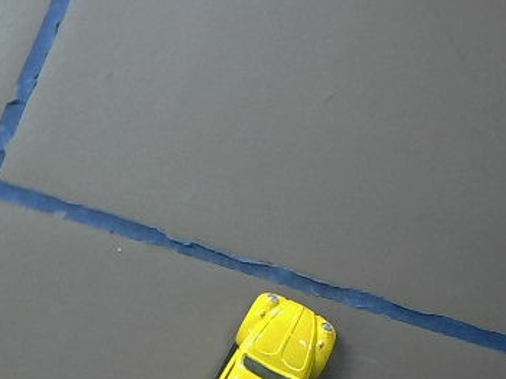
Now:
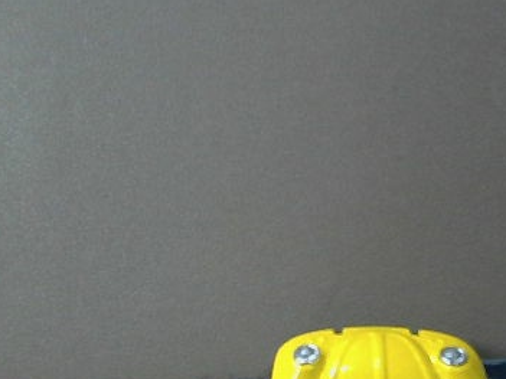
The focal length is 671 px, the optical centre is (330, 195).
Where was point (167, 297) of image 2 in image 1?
[194, 200]
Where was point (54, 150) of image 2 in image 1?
[170, 117]
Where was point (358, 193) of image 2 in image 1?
[293, 190]
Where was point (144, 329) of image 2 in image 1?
[179, 209]
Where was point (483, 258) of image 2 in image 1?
[334, 238]
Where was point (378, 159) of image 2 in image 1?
[308, 179]
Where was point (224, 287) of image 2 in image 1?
[220, 205]
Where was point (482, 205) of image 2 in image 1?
[343, 216]
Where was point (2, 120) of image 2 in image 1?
[153, 95]
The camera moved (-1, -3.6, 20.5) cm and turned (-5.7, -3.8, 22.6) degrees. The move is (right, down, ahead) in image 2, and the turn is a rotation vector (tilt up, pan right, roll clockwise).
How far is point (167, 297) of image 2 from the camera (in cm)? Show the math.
Same point in image 1: (194, 200)
Lens distortion: small
Without the rotation = (194, 200) rotated by (5.7, 3.8, -22.6) degrees = (238, 178)
Parallax in y = 178 - 297 = -119 px
Pixels from centre = 178 - 195 = -17 px
Depth = (focal length * move down - pixels from centre * move ahead) / parallax = (671 * (-3.6) - (-17) * 20.5) / (-119) = (-2415.6 - (-348.5)) / (-119) = -2067.1 / (-119) = 17.4 cm
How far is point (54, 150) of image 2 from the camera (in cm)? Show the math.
Same point in image 1: (170, 117)
Lens distortion: small
Without the rotation = (170, 117) rotated by (5.7, 3.8, -22.6) degrees = (183, 111)
Parallax in x = 183 - 54 = 129 px
Pixels from centre = 183 - 330 = -147 px
Depth = (focal length * move right - pixels from centre * move ahead) / parallax = (671 * (-1) - (-147) * 20.5) / 129 = (-671 - (-3013.5)) / 129 = 2342.5 / 129 = 18.2 cm
